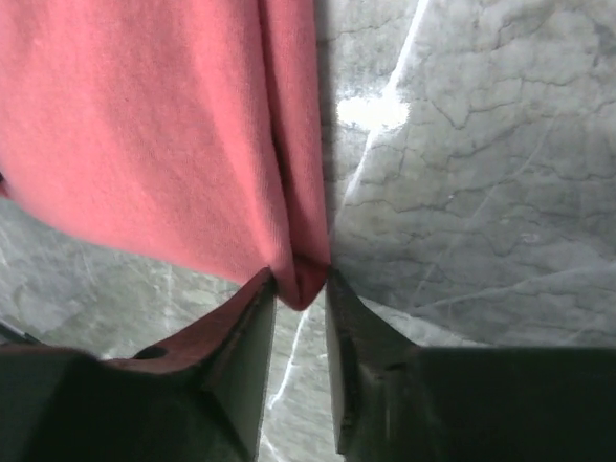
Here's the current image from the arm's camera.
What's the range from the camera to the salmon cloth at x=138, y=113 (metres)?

Roughly 0.140 m.

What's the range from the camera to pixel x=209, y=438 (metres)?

Roughly 0.065 m.

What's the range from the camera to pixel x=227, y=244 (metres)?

Roughly 0.153 m.

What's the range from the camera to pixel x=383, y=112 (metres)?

Roughly 0.109 m.

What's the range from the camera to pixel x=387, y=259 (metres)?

Roughly 0.134 m.

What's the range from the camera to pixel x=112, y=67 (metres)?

Roughly 0.136 m.

